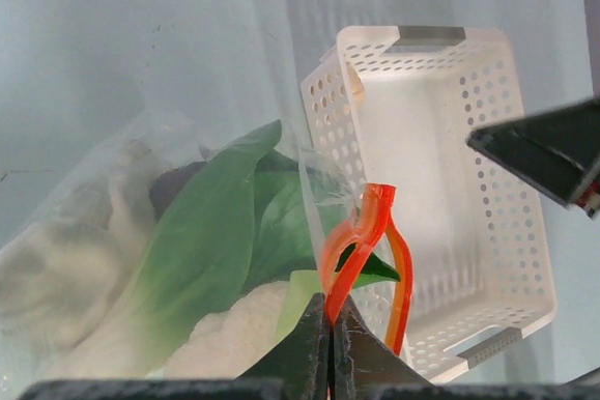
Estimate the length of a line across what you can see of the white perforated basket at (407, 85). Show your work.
Physical size ~ 29.6 cm
Edge pixels: (396, 27), (472, 367)
Apparent size = sqrt((472 - 396)**2 + (367 - 27)**2) = 348 px
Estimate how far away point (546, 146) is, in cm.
27.8
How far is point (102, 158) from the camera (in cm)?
31.9
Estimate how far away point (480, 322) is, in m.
0.462
